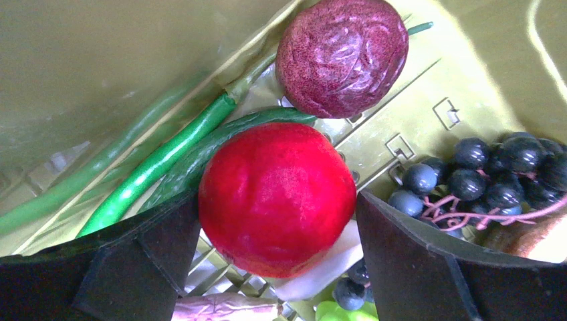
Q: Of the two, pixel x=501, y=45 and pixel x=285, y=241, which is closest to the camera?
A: Pixel x=285, y=241.
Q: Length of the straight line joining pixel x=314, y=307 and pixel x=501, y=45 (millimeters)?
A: 208 millimetres.
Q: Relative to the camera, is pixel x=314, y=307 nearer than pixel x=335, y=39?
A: Nope.
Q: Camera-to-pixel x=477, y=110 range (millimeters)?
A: 194 millimetres.
